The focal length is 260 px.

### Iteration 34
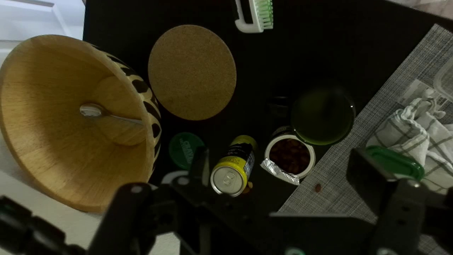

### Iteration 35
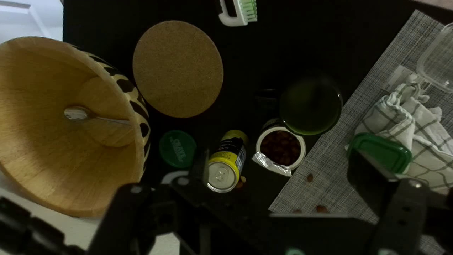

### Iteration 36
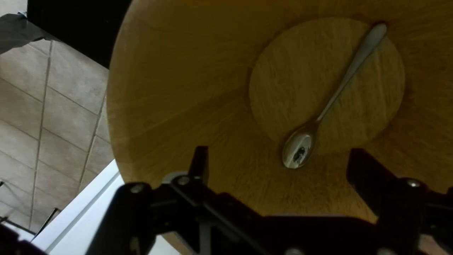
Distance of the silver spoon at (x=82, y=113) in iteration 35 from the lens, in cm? about 56.0cm
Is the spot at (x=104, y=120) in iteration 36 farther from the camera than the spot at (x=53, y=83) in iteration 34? yes
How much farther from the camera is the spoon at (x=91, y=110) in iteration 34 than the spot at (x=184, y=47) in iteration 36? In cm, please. 39.8cm
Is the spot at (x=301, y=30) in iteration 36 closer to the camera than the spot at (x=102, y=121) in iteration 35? yes
